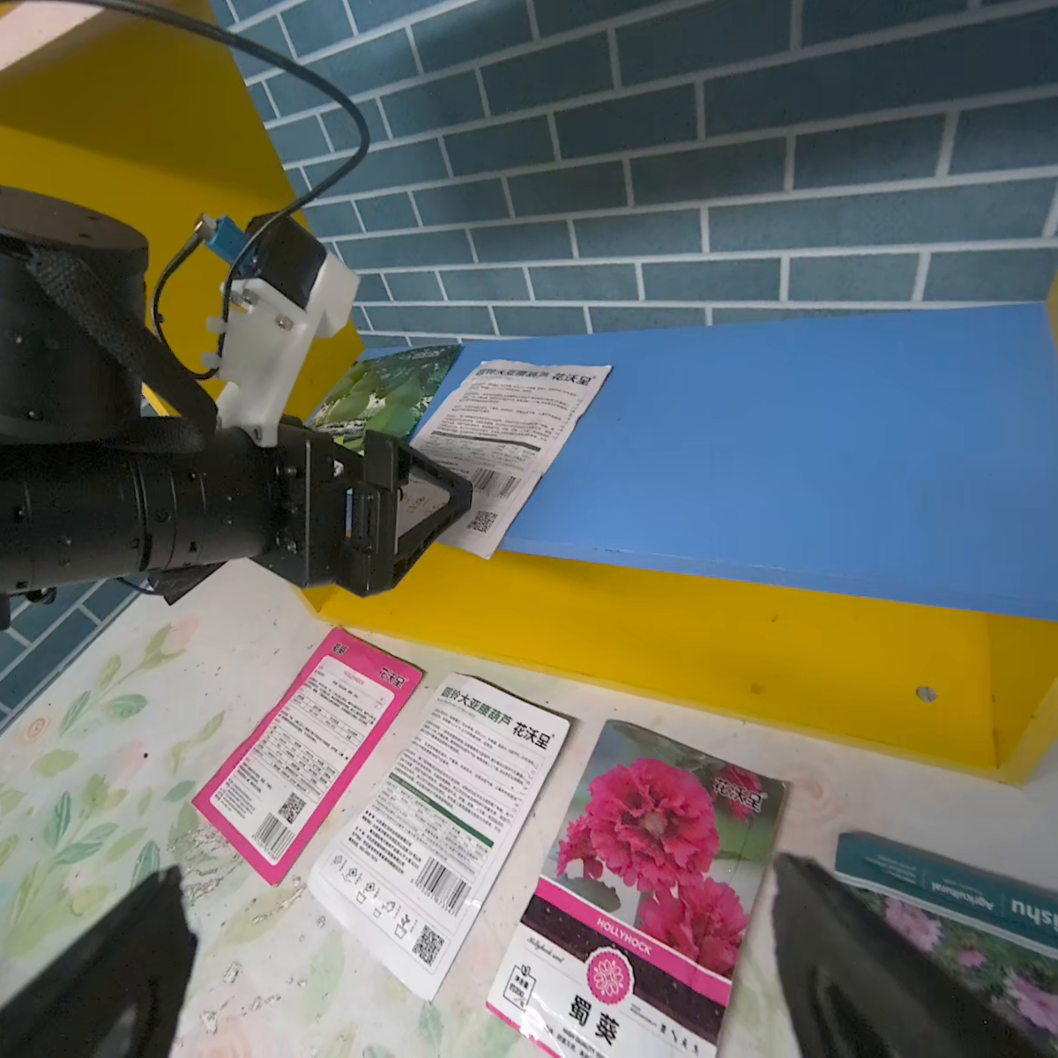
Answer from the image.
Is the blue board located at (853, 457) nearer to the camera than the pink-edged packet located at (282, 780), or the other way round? the blue board
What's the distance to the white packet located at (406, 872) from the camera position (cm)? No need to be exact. about 38 cm
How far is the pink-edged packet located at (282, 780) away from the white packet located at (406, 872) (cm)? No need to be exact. about 13 cm
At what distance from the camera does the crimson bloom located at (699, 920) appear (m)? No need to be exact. about 0.32 m
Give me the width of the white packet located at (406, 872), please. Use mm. about 102 mm
